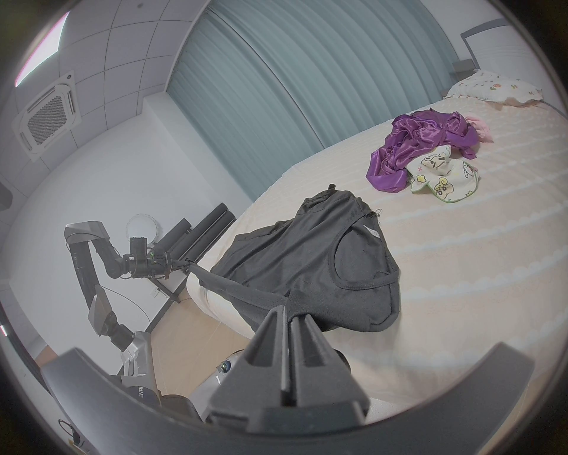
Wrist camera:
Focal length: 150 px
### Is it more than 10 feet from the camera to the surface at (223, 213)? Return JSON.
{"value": false}

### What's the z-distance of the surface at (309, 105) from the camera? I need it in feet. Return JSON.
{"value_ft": 4.3}

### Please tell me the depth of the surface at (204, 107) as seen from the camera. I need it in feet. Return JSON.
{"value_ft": 5.9}

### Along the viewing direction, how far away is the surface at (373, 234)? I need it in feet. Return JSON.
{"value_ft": 0.8}

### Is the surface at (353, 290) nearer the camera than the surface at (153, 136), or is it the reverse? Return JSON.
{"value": "surface at (353, 290)"}

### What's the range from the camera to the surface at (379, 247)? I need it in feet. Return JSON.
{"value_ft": 0.7}

